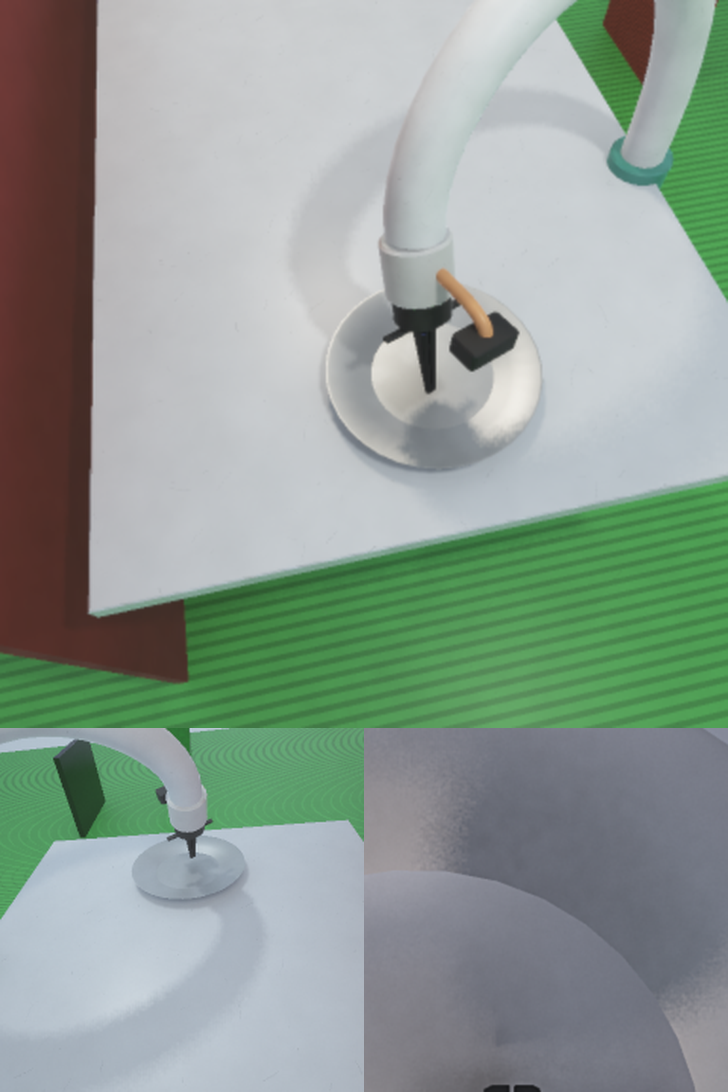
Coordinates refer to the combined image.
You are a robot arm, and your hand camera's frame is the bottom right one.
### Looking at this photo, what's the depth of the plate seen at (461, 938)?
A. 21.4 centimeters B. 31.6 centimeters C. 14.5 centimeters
C

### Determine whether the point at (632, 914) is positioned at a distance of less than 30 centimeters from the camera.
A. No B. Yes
B

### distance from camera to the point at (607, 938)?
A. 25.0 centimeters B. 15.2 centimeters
B

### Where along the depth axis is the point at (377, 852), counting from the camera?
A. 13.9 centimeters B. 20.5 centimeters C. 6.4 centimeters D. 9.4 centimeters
A

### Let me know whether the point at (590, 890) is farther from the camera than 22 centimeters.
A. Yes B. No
B

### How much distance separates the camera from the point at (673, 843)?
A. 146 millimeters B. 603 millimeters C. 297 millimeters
A

